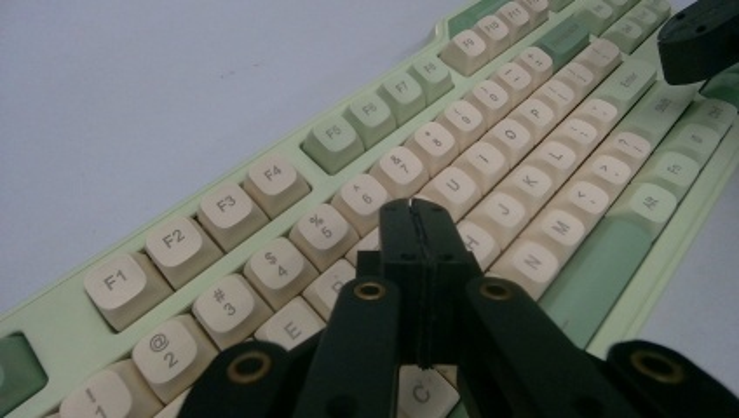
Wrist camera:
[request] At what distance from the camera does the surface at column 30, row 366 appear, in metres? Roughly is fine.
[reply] 0.10
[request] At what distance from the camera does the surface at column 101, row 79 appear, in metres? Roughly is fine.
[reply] 0.22
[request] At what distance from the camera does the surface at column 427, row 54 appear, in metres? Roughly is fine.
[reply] 0.18
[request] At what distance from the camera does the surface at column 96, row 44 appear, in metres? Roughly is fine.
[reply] 0.23
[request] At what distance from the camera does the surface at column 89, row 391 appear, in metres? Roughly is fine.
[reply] 0.10
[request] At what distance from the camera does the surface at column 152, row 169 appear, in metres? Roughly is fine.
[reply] 0.18
